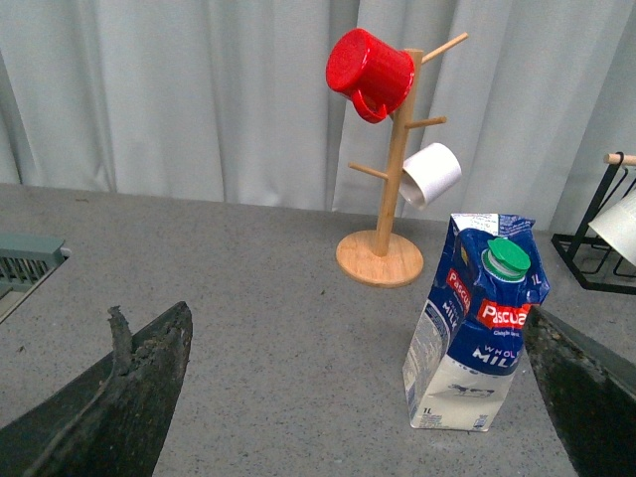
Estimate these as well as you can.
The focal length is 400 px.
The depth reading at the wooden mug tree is 0.587 m.
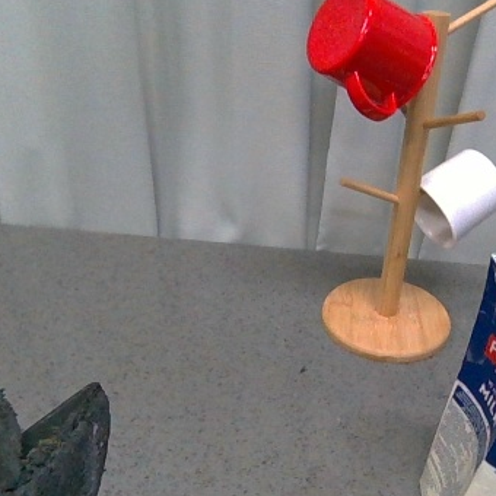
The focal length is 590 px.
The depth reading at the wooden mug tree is 0.586 m.
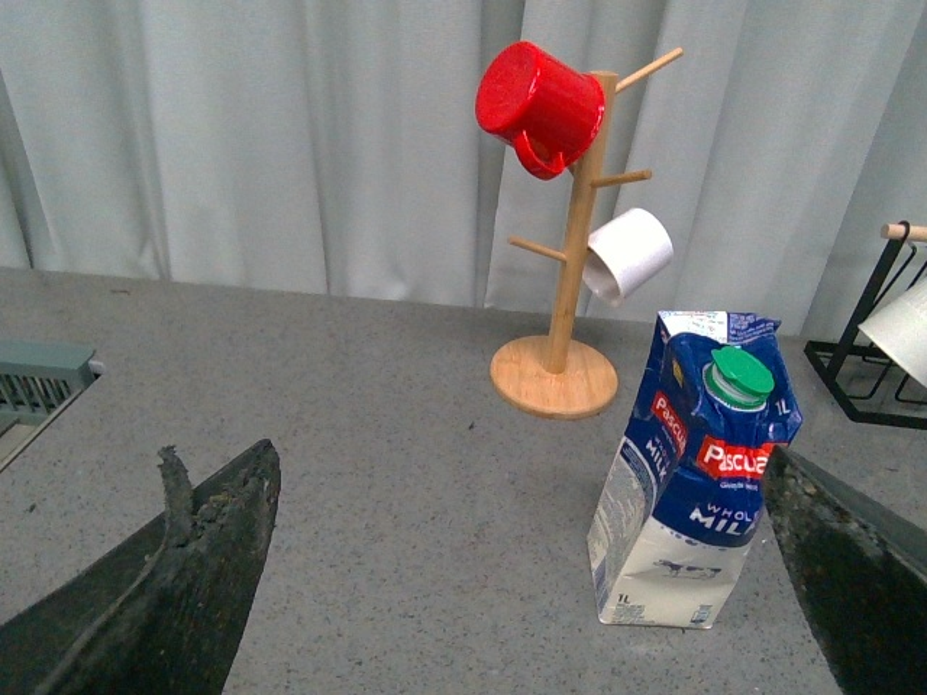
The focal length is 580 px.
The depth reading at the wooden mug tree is 0.587 m.
